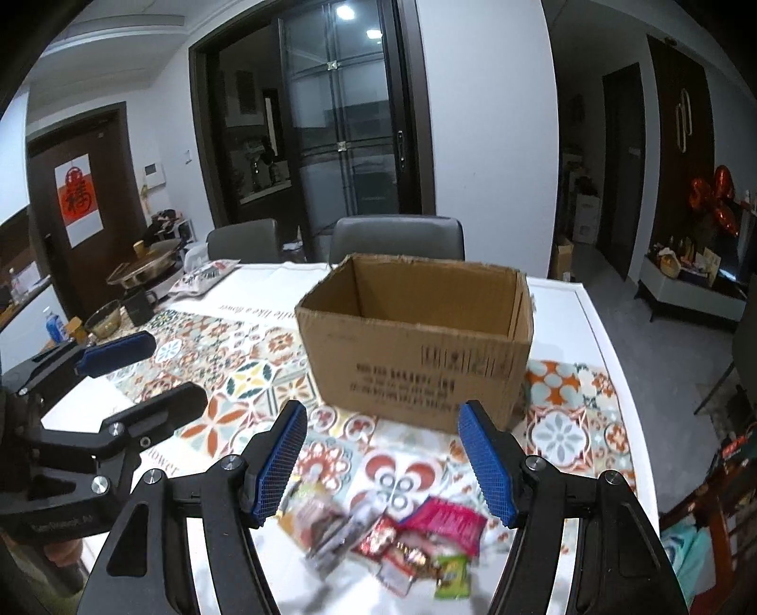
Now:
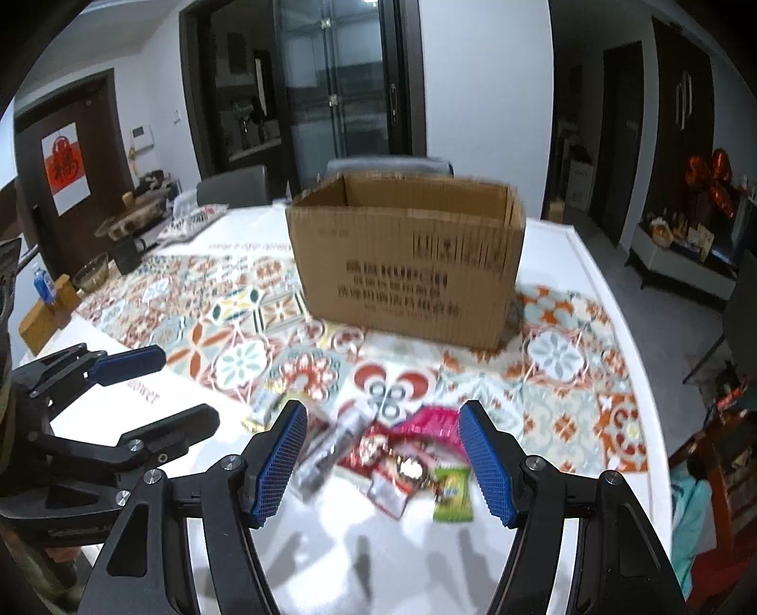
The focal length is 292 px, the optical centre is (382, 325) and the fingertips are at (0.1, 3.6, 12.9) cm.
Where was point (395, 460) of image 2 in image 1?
[402, 551]
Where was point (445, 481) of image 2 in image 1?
[446, 567]
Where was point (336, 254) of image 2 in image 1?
[346, 356]
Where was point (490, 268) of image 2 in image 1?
[496, 377]
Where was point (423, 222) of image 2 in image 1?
[431, 336]
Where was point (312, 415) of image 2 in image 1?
[326, 506]
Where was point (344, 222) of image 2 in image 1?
[353, 329]
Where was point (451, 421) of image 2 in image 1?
[453, 517]
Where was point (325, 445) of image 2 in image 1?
[339, 535]
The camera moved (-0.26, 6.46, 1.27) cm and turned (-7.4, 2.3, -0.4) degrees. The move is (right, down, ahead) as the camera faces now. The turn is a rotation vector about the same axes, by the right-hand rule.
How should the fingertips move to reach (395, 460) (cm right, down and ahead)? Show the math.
Match in image 1: (402, 551)
Lens distortion: too large to triangulate
Estimated depth ≈ 21.6 cm
Right of the camera ≈ 1.0 cm
Down from the camera ≈ 10.7 cm
From the fingertips = (right, down, depth) - fingertips = (1.0, 10.7, 21.6) - (0.1, 3.6, 12.9) = (0.9, 7.1, 8.7) cm
Between the fingers? no
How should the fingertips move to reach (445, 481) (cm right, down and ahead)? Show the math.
Match in image 1: (446, 567)
Lens distortion: too large to triangulate
Estimated depth ≈ 20.0 cm
Right of the camera ≈ 4.8 cm
Down from the camera ≈ 12.0 cm
From the fingertips = (right, down, depth) - fingertips = (4.8, 12.0, 20.0) - (0.1, 3.6, 12.9) = (4.7, 8.4, 7.1) cm
Between the fingers? no
